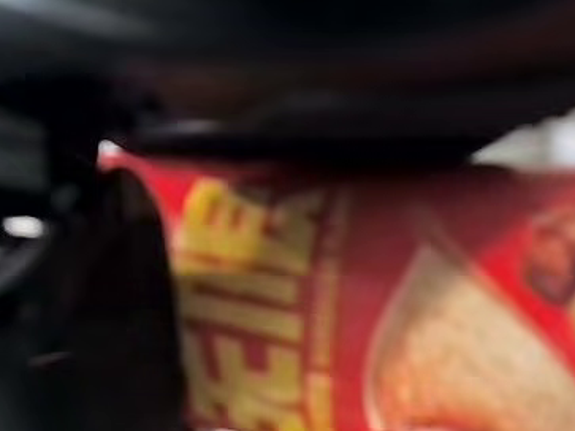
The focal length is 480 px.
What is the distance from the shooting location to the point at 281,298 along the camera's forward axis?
0.08 metres

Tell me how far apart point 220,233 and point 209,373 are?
26mm

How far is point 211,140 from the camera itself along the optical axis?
0.239ft

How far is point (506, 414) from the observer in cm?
7.4

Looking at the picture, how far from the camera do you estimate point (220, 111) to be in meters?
0.06

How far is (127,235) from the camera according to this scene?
70mm

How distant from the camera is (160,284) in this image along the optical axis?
7.9cm

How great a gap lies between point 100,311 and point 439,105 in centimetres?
5.4

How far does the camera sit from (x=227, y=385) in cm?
8.8

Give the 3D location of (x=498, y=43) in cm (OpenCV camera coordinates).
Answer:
(2.4, -1.9, 5.5)

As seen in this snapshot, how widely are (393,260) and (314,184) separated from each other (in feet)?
0.07

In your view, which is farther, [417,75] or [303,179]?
[303,179]

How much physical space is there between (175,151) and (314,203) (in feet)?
0.08

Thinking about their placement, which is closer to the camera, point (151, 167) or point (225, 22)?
point (225, 22)

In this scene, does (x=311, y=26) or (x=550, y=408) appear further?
(x=550, y=408)

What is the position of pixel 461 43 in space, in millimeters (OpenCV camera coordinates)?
(19, -19, 54)

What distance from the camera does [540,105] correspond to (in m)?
0.06

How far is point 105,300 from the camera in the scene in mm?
67

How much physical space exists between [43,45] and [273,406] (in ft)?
0.22

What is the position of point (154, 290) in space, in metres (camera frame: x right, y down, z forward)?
(-0.021, 0.012, 0.077)
